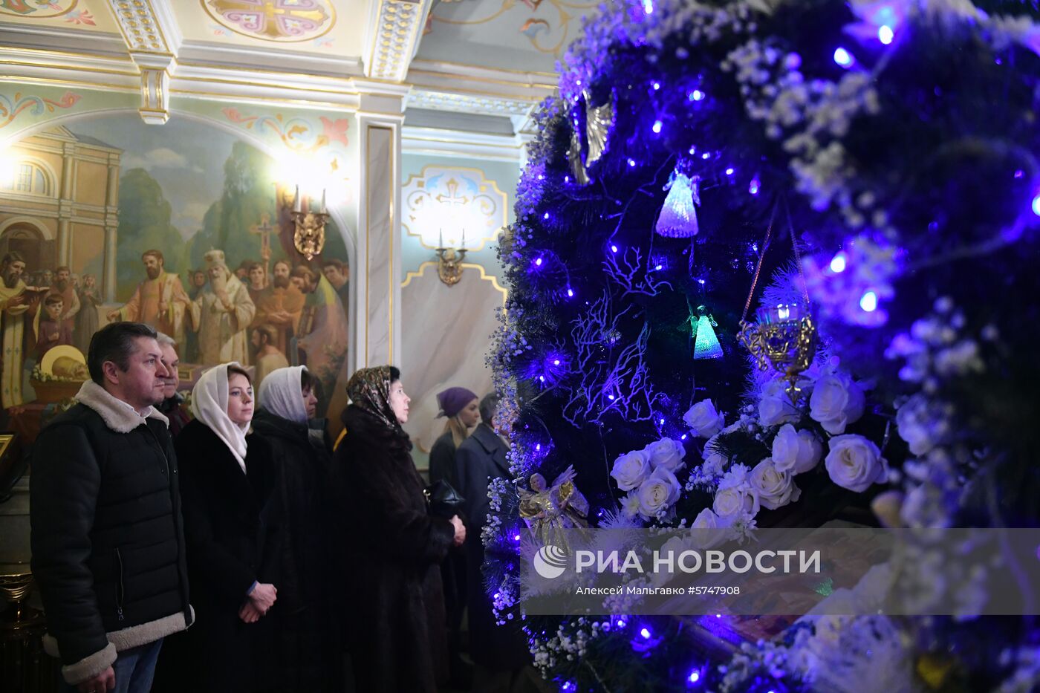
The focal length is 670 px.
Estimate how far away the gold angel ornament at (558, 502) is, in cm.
195.1
